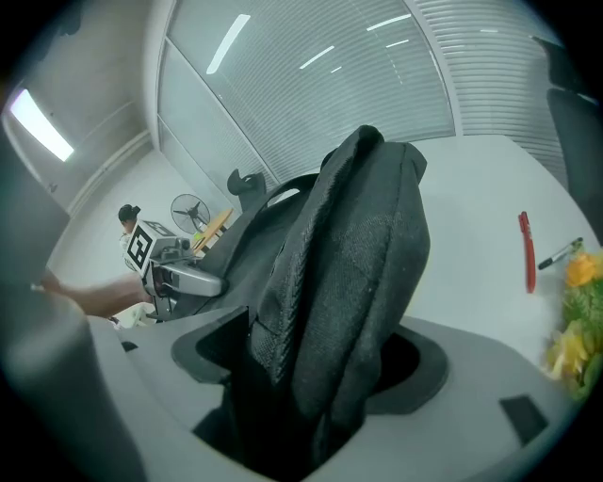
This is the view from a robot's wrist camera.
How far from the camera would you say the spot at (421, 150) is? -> Depth: 34.6 cm.
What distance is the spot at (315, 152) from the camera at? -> Around 70.7 cm.
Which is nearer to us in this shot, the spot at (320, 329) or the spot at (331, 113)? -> The nearer one is the spot at (320, 329).
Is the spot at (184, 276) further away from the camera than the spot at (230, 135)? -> nope
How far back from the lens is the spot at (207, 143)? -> Looks like 101.7 cm.
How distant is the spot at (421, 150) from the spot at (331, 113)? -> roughly 41.1 cm
